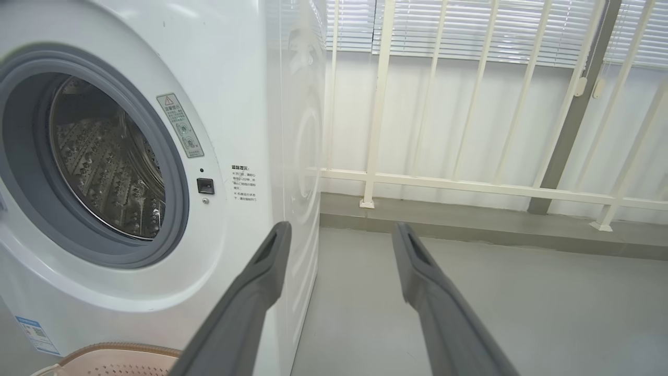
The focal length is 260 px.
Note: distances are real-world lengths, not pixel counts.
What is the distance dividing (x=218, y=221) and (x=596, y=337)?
1011 mm

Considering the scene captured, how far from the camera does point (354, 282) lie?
0.857m

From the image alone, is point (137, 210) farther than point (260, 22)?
Yes

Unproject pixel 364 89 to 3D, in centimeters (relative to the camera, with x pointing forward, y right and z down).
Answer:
(111.5, 14.6, -42.3)

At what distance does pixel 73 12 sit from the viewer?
0.276 m

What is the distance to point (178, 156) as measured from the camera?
0.337 m

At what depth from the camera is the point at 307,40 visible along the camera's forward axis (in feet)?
1.315

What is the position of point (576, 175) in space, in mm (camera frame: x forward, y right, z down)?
(1138, 1139, -50)

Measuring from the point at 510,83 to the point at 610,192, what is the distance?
0.662m

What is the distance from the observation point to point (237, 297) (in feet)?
0.214

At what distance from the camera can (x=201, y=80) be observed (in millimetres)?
279

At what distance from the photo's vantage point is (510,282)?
88.4cm

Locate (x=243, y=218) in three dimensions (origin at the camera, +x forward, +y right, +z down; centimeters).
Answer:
(33.2, -11.3, 4.1)

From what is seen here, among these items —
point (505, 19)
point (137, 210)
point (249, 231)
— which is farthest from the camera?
point (505, 19)

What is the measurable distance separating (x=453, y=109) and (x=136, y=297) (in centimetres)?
123.4

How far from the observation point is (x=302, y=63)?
391 mm

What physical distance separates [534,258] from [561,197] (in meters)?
0.347

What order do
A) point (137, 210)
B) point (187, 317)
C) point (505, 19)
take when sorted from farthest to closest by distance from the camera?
point (505, 19) > point (137, 210) > point (187, 317)

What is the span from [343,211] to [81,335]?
923 millimetres

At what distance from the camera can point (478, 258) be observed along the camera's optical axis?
1.021 meters

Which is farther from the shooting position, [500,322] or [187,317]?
[500,322]

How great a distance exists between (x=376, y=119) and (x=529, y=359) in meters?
0.885

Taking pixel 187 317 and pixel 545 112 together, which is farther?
pixel 545 112
